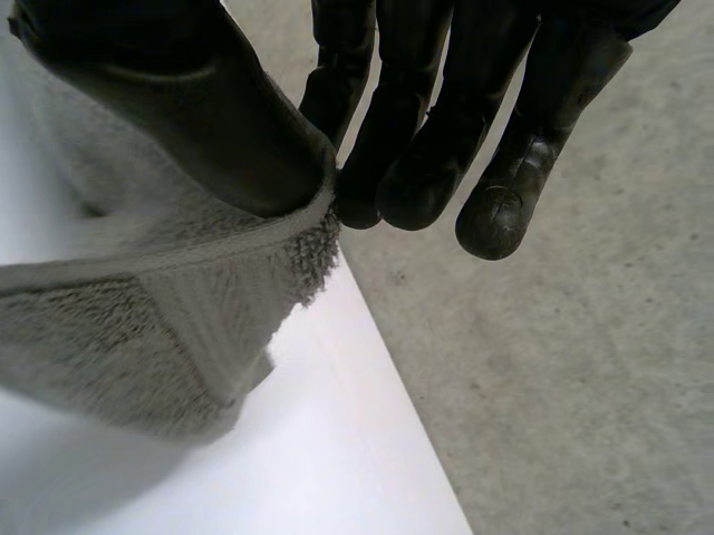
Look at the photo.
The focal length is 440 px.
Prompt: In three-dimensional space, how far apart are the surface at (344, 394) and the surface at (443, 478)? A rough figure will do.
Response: Estimated: 235mm.

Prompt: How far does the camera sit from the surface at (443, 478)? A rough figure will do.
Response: Around 675mm.

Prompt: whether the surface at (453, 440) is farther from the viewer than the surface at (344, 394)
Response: Yes

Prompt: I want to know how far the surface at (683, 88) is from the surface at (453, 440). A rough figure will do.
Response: Straight line: 573mm.

